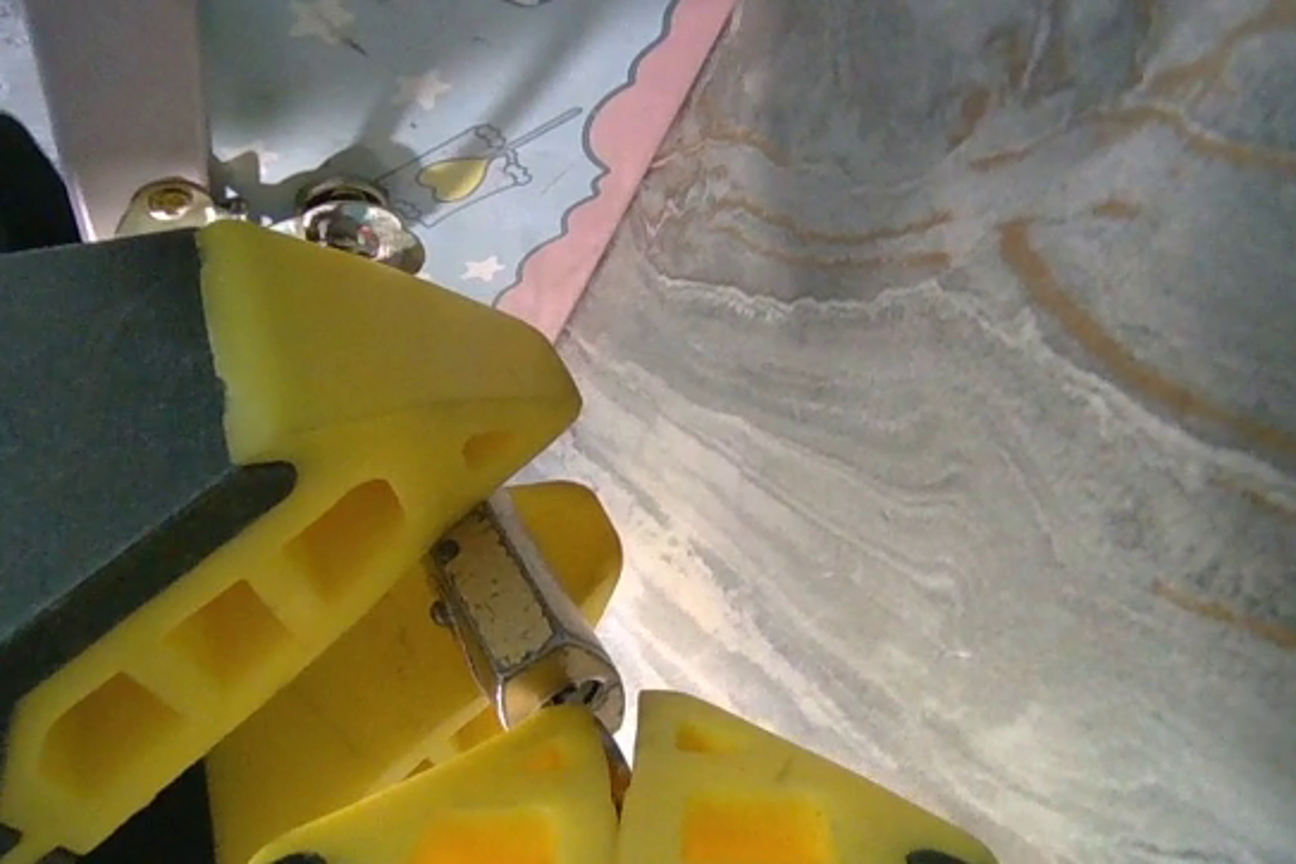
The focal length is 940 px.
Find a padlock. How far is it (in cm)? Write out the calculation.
Pixel: (516, 614)
Edge pixels: (471, 663), (571, 603)
Size in the image = sqrt((571 - 471)^2 + (663 - 603)^2) = 117 px
Actual size: about 1.1 cm
Distance from the camera = focal length * actual size / size in the image = 940 * 1.1 / 117 = 8.8 cm
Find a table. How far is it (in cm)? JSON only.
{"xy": [1032, 423], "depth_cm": 7.5}
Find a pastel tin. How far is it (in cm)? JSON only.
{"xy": [378, 36], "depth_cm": 9.7}
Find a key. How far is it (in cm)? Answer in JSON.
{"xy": [619, 774], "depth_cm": 7.5}
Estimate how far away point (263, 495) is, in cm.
6.9
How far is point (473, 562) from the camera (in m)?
0.088
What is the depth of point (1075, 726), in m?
0.073
